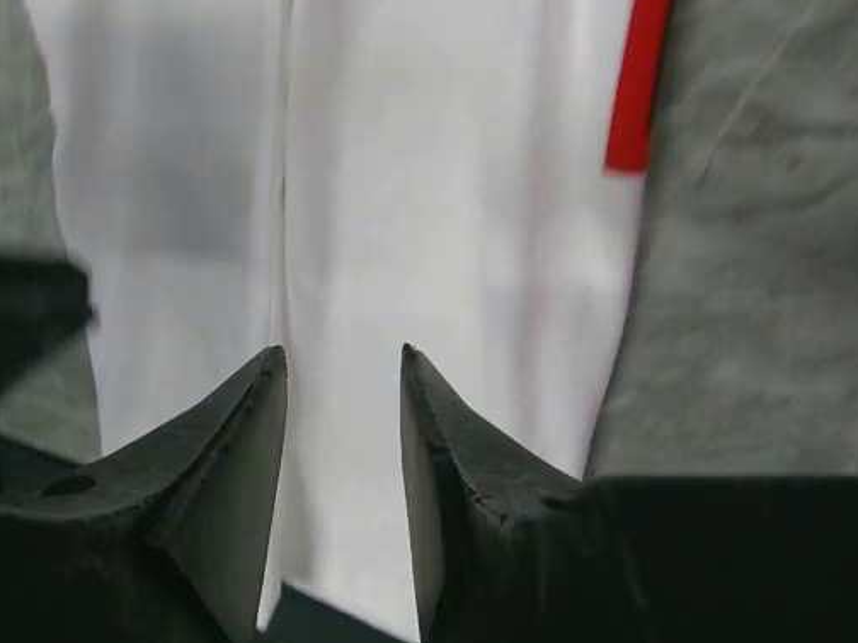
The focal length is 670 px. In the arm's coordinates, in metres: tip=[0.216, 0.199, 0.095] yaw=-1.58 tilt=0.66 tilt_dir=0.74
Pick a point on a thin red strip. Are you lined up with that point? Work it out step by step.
Thin red strip: at (629, 136)
Going straight down, the gripper lands at: (474, 247)
Offset right in the image ≈ 0.044 m
Offset up in the image ≈ 0.042 m
Image right, in the arm's axes = (cos(yaw), sin(yaw)) = (cos(-1.58), sin(-1.58)) = (-0.009, -1.000)
Image up, in the arm's axes = (-sin(yaw), cos(yaw)) = (1.000, -0.009)
Move = offset right * image right + offset up * image up = 0.044 * (-0.009, -1.000) + 0.042 * (1.000, -0.009) = (0.042, -0.044) m
Goal = tip + move = (0.216, 0.199) + (0.042, -0.044) = (0.258, 0.155) m
Distance to move = sqrt(0.042^2 + (-0.044)^2) = 0.061 m
Lined up (within 0.02 m)? 0.061 >= 0.02, so no
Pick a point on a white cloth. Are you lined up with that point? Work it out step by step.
White cloth: at (334, 89)
Going straight down, the gripper lands at: (474, 247)
Offset right in the image ≈ -0.050 m
Offset up in the image ≈ 0.048 m
Image right, in the arm's axes = (cos(yaw), sin(yaw)) = (cos(-1.58), sin(-1.58)) = (-0.009, -1.000)
Image up, in the arm's axes = (-sin(yaw), cos(yaw)) = (1.000, -0.009)
Move = offset right * image right + offset up * image up = -0.050 * (-0.009, -1.000) + 0.048 * (1.000, -0.009) = (0.048, 0.050) m
Goal = tip + move = (0.216, 0.199) + (0.048, 0.050) = (0.264, 0.249) m
Distance to move = sqrt(0.048^2 + 0.050^2) = 0.069 m
Lined up (within 0.02 m)? 0.069 >= 0.02, so no
